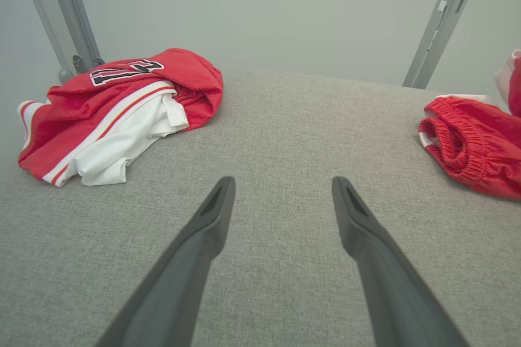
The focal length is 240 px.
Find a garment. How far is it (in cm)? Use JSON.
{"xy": [144, 98], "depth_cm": 24.7}
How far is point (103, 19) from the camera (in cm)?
68.9
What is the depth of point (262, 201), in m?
0.20
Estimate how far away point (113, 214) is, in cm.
18.9
